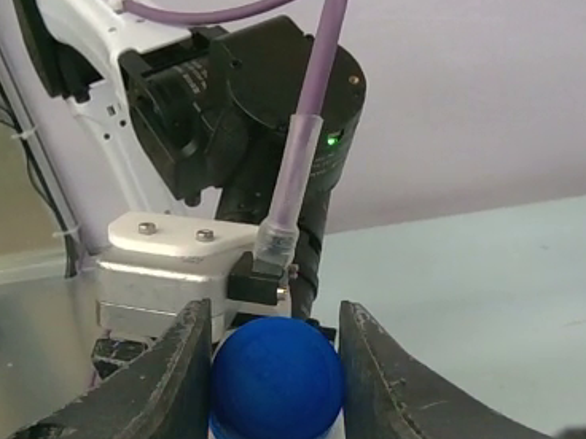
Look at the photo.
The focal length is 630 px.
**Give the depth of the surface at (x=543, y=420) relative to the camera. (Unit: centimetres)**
56.2 centimetres

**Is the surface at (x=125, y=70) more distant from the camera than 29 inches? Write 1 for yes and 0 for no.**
0

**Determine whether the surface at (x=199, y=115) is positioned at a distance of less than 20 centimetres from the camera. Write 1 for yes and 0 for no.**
0

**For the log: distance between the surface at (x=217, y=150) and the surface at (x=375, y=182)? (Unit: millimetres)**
674 millimetres

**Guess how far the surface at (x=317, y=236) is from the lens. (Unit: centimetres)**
28.5 centimetres

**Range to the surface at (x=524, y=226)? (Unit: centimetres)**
82.6 centimetres

